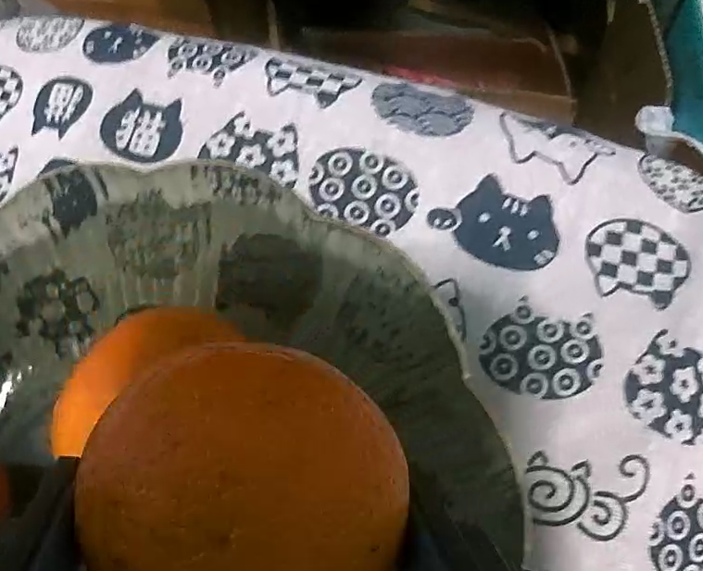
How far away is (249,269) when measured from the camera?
21.0cm

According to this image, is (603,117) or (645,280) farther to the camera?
(603,117)

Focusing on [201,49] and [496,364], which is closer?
[496,364]

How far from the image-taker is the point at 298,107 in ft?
0.731

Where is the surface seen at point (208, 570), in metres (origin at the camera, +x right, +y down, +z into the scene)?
(-0.021, 0.045, 0.080)

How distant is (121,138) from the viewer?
228 mm

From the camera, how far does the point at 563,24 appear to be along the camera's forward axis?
0.545m

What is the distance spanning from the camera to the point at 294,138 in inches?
8.72

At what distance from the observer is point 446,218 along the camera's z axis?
0.686 feet

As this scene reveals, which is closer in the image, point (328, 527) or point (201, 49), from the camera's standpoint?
point (328, 527)

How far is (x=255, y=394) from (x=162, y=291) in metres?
0.132

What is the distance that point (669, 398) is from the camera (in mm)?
163

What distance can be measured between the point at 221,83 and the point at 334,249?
0.090 metres

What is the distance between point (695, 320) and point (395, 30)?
1.769 feet

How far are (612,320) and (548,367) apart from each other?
2.9 cm

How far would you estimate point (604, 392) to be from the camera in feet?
0.558

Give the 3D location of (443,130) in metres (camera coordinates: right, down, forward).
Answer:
(0.037, -0.059, 0.215)

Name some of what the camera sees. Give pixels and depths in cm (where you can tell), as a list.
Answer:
- loose orange (122,359)
- grey-green patterned plate (169,220): 21.6 cm
